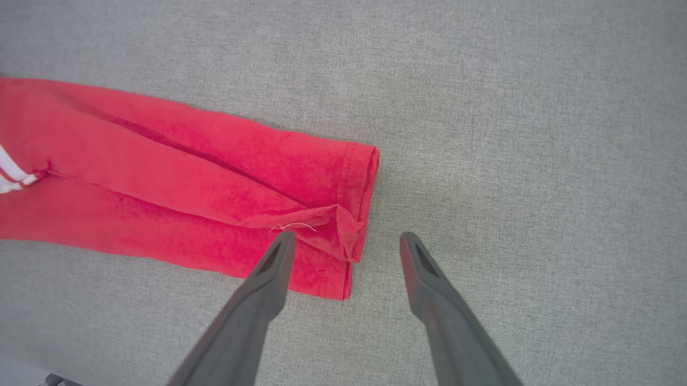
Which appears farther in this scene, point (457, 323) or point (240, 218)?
point (240, 218)

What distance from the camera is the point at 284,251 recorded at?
92mm

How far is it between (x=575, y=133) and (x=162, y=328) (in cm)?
33.6

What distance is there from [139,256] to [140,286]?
2.5 cm

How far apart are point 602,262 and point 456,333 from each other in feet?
0.589

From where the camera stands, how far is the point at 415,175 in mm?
184

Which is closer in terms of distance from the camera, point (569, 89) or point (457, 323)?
point (457, 323)

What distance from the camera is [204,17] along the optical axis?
221mm

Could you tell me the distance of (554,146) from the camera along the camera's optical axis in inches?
7.06

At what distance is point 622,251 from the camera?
0.168 metres

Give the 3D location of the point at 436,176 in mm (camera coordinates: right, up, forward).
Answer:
(65, 11, 183)

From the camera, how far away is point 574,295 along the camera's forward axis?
0.553ft

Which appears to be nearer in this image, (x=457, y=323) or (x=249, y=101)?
(x=457, y=323)

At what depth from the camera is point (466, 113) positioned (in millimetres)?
187

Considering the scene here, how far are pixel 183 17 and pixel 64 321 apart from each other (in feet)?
0.920

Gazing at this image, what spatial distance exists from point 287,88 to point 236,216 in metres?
0.103

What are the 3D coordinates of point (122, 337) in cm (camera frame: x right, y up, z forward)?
(-17.6, -11.6, 20.4)

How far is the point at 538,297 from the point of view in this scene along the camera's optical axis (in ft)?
0.560

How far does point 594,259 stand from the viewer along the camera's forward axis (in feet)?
0.555

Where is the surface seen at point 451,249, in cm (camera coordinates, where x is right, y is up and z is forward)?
(7.4, -3.9, 17.8)

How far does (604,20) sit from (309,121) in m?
0.242
